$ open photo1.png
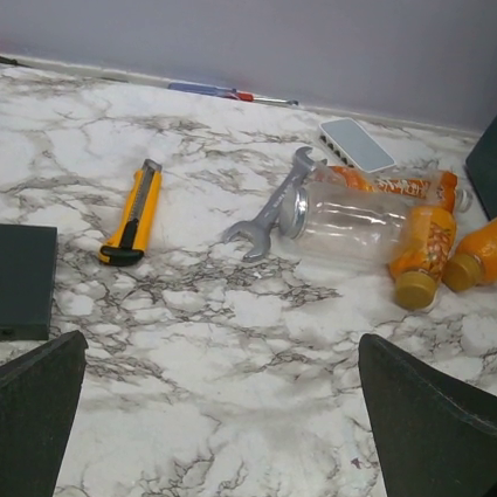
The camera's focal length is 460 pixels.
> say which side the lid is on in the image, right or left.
right
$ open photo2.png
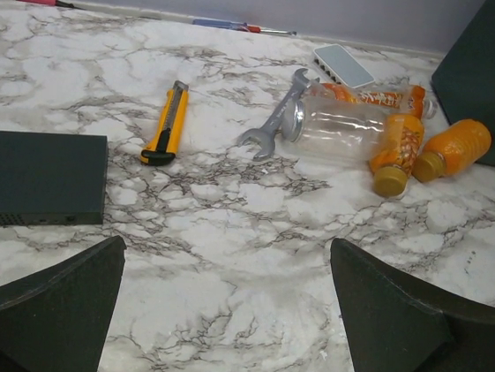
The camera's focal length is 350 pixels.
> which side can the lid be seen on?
right
